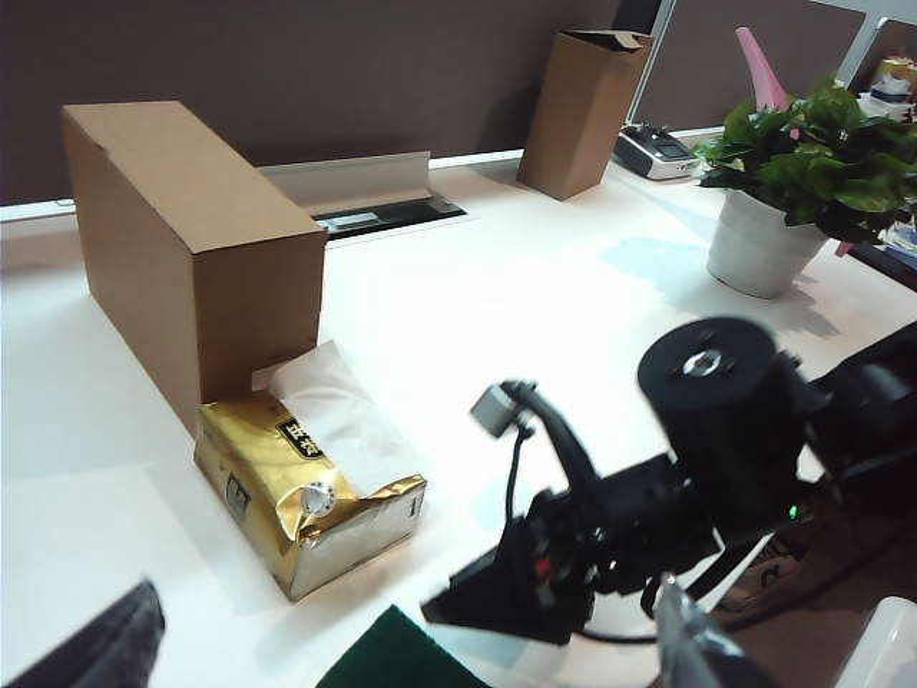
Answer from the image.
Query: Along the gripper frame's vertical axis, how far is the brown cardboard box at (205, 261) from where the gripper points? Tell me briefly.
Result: Move the gripper 65 mm down.
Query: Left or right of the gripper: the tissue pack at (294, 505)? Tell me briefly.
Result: That's left.
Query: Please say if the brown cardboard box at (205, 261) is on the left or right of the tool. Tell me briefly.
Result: My answer: left.
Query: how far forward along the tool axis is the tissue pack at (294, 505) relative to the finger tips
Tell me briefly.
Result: Approx. 235 mm.
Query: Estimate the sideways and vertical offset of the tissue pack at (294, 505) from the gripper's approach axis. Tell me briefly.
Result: The gripper should go 100 mm left and 198 mm down.
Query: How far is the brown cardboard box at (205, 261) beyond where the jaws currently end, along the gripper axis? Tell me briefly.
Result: Close to 299 mm.
